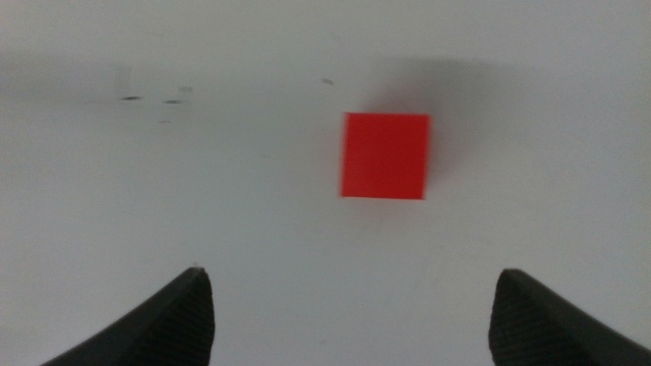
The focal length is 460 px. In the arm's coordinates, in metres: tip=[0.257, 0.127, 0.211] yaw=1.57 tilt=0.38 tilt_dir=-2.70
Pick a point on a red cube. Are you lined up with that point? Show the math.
Red cube: pixel (385, 137)
Spot straight below the gripper: (385, 224)
Offset right in the image ≈ 0.002 m
Offset up in the image ≈ 0.055 m
Image right, in the arm's axes = (cos(yaw), sin(yaw)) = (cos(1.57), sin(1.57)) = (0.001, 1.000)
Image up, in the arm's axes = (-sin(yaw), cos(yaw)) = (-1.000, 0.001)
Move = offset right × image right + offset up × image up = 0.002 × (0.001, 1.000) + 0.055 × (-1.000, 0.001) = (-0.055, 0.002) m
Goal = tip + move = (0.257, 0.127) + (-0.055, 0.002) = (0.202, 0.129) m
Distance to move = √((-0.055)² + 0.002²) = 0.055 m
Lined up (within 0.02 m)? 0.055 ≥ 0.02, so no
